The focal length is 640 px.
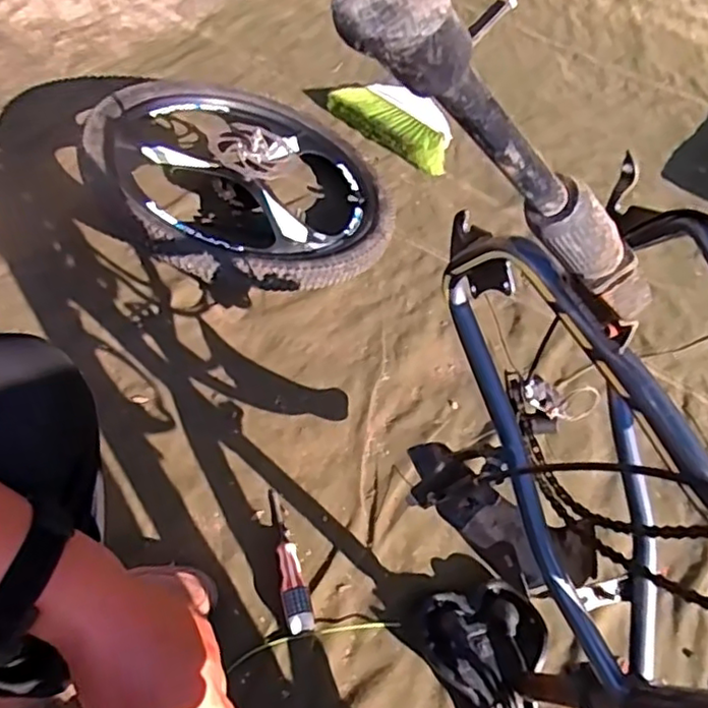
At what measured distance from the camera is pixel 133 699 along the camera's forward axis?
1.160 feet

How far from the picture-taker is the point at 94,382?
943 millimetres

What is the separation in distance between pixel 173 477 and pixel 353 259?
42.3 centimetres

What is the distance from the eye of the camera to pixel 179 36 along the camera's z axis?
4.715 feet

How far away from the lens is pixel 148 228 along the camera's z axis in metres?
0.913

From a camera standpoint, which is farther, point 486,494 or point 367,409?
point 367,409

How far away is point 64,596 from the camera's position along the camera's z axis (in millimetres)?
340

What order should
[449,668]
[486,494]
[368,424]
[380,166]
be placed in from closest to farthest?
[486,494] → [449,668] → [368,424] → [380,166]

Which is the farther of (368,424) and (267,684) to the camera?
(368,424)

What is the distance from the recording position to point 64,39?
1.400 metres

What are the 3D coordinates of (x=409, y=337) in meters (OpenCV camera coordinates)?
(0.089, -0.027, 1.042)

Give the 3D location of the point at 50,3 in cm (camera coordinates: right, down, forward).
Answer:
(-70.7, -81.5, 149.2)

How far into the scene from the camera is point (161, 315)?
3.324ft

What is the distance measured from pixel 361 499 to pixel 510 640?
25.2 cm

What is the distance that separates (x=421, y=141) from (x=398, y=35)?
1169 millimetres

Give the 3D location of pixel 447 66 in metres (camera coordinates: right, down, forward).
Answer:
(0.022, -0.067, 0.153)

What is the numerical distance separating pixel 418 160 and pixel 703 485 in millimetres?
1028

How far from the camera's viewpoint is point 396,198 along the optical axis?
1.206 metres

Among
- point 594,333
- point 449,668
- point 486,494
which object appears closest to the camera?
point 594,333

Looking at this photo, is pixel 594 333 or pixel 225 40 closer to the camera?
pixel 594 333

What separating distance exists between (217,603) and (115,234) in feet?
2.149

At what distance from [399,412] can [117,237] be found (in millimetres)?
574

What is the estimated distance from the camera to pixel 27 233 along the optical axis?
108.7 cm
